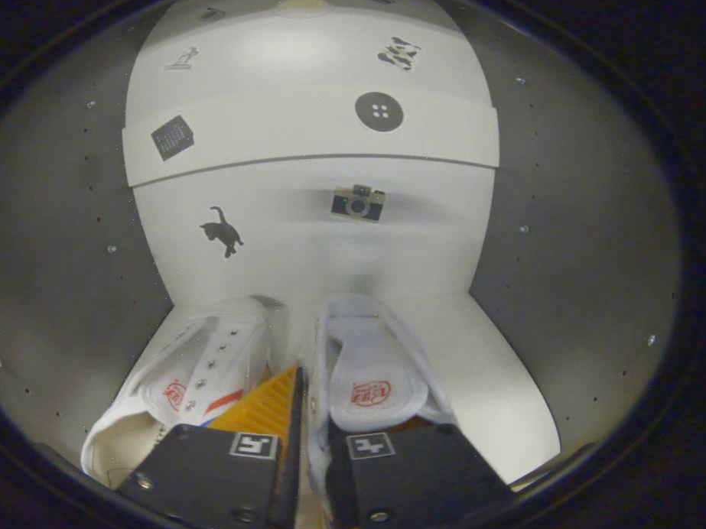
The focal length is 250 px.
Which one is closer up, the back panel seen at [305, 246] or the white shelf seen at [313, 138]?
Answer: white shelf
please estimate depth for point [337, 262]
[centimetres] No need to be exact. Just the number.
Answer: 24
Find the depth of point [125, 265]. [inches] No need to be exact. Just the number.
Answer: 6
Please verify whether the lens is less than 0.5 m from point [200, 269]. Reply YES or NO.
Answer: YES
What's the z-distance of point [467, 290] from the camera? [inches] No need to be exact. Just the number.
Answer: 11
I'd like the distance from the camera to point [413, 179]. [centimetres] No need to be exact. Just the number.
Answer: 21
